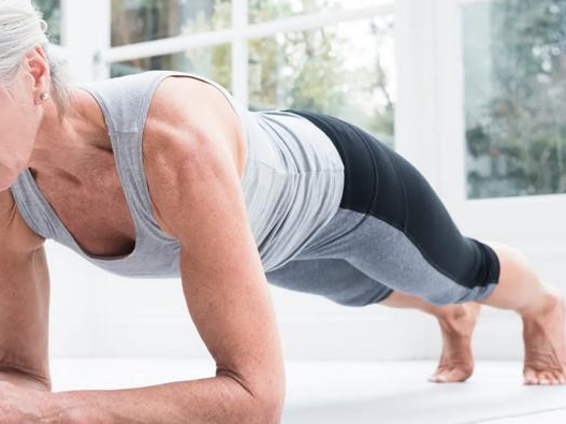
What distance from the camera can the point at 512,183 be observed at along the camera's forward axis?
4583mm

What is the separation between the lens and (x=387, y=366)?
158 inches

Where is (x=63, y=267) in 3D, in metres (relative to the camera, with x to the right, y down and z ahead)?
(-1.07, 0.27, 5.21)

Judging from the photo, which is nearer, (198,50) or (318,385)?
(318,385)

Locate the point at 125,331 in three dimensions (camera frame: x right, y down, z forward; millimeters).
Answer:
(-765, 579, 5168)

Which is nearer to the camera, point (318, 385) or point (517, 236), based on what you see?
point (318, 385)

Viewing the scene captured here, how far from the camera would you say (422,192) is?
2.25 metres

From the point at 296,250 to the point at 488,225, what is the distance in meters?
2.57

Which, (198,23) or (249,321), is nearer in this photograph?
(249,321)

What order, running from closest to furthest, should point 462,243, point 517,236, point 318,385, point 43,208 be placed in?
point 43,208
point 462,243
point 318,385
point 517,236

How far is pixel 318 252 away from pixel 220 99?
0.56 meters

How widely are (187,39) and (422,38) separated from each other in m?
1.18

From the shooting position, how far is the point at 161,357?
500 centimetres

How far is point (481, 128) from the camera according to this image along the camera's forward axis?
4.66 metres

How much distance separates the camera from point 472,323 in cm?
307

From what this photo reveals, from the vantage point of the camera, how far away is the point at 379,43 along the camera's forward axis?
4782 millimetres

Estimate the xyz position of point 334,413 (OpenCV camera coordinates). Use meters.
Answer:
(0.10, 0.39, 2.08)

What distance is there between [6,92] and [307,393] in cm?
139

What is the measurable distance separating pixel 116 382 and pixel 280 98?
84.7 inches

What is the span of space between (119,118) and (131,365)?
271 centimetres

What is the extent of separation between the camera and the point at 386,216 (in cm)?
213

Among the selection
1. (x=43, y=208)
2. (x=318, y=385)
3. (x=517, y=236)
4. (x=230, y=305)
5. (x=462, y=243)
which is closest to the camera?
(x=230, y=305)

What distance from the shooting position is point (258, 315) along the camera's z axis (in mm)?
1516
